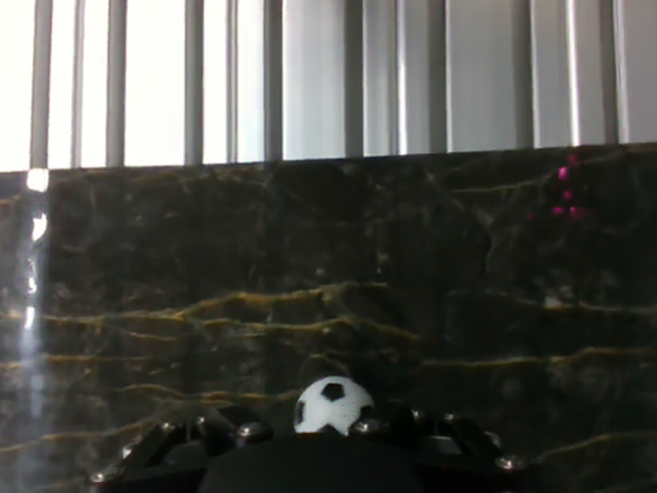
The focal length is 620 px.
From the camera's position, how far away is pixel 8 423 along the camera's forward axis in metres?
0.301

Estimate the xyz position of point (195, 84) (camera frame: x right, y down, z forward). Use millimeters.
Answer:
(-67, -81, 307)

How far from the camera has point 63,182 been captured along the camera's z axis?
0.308 metres

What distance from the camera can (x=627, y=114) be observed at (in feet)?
0.945

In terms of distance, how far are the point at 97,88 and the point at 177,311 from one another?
0.394 ft

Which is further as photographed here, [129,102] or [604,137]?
[129,102]

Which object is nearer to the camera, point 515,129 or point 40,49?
point 515,129

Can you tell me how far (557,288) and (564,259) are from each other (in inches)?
0.53

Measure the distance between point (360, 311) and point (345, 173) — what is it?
0.217ft

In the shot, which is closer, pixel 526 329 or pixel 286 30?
pixel 526 329

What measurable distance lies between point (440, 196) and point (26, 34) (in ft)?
0.741

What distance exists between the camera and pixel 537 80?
0.961 feet

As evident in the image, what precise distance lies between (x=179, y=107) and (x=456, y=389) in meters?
0.190

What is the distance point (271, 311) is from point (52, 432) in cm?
12.1

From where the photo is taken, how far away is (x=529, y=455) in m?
0.278

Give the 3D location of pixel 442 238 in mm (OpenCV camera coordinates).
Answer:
(53, -4, 289)

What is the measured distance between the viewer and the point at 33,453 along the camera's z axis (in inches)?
11.77

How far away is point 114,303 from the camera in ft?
0.987

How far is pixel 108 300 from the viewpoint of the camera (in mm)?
301

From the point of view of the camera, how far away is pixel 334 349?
28.9 centimetres

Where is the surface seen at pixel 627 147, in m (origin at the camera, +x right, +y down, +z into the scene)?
(0.137, -0.045, 0.285)
